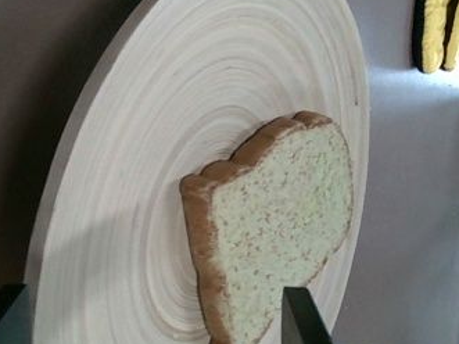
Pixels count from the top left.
<question>In the wrist cam view, is the round tan wooden plate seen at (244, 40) up or down from where the gripper points, and by how much (mm)? Leave out the unit. Use signs: + is up.</question>
<answer>95</answer>
<question>Approach-axis distance from fingertips to the round tan wooden plate, please. Answer in mm. Leave out the unit.</question>
<answer>131</answer>
<question>If the jaws kept going straight ahead, would they pass within 30 mm of the bread seen at (265, 208)? Yes or no?</question>
<answer>no</answer>
<question>How much do the fingers need to go left or right to get in line with the round tan wooden plate (mm)? Leave out the unit. Use signs: + is right.</question>
<answer>40</answer>
